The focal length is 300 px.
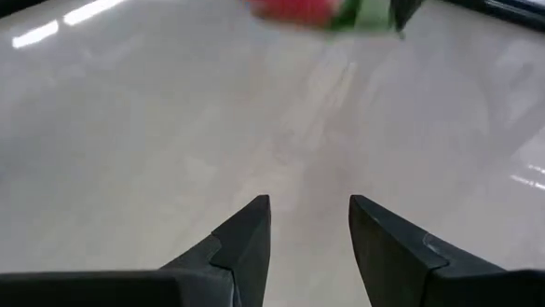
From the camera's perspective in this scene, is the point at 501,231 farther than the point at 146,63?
No

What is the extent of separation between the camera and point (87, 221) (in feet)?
0.745

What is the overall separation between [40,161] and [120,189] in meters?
0.073

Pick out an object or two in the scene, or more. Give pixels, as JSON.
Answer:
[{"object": "blurred red bud", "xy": [293, 6]}]

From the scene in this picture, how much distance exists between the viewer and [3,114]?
0.911 feet

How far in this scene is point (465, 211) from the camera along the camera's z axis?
272mm

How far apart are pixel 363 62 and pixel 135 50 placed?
283 millimetres

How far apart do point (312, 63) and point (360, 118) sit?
0.333 feet

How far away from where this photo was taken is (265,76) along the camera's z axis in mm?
354

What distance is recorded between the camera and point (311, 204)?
0.258 metres

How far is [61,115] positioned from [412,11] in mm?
318

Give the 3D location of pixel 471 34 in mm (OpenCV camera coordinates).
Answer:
(329, -196, 485)

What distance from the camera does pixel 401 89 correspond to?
14.67 inches

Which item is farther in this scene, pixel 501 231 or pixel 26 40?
pixel 26 40

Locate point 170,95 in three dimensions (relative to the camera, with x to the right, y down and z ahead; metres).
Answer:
(-0.105, -0.060, 0.317)

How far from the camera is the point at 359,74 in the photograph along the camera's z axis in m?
0.381

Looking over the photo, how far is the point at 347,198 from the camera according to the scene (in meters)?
0.266

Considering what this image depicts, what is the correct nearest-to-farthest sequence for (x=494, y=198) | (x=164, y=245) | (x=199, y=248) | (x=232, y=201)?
(x=199, y=248), (x=164, y=245), (x=232, y=201), (x=494, y=198)
